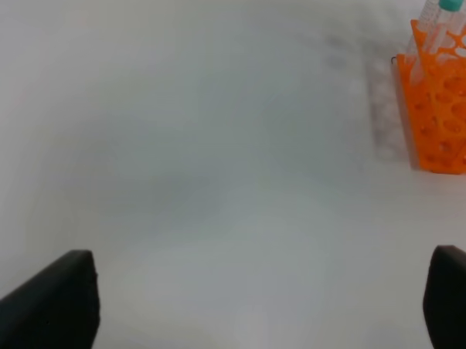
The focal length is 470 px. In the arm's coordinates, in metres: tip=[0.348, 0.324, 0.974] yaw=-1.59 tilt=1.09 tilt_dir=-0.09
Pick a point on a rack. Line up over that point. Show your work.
Rack: pixel (455, 109)
Where the gripper would land: below the picture
Error right in the picture ≈ 0.209 m
Error up in the picture ≈ 0.261 m
Picture right, in the arm's axes = (cos(yaw), sin(yaw)) = (cos(-1.59), sin(-1.59)) = (-0.019, -1.000)
Picture up, in the arm's axes = (-sin(yaw), cos(yaw)) = (1.000, -0.019)
Move = error right × picture right + error up × picture up = 0.209 × (-0.019, -1.000) + 0.261 × (1.000, -0.019) = (0.257, -0.214) m
Target = tip + move = (0.348, 0.324) + (0.257, -0.214) = (0.605, 0.110) m
Distance to move = √(0.257² + (-0.214)²) = 0.334 m
Already lined up (within 0.02 m)? 0.334 ≥ 0.02, so no
